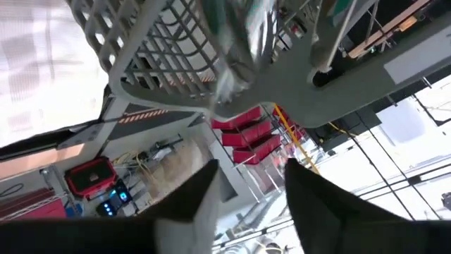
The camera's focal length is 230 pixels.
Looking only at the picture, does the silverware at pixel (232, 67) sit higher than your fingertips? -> Yes.
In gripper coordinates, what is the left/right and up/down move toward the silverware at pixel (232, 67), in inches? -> It's 0.3 inches left and 1.6 inches up in the gripper's frame.
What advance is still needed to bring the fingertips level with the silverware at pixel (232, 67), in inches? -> 1.8 inches in the pointing direction.
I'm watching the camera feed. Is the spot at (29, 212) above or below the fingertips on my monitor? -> In the picture, the spot at (29, 212) is below the fingertips.
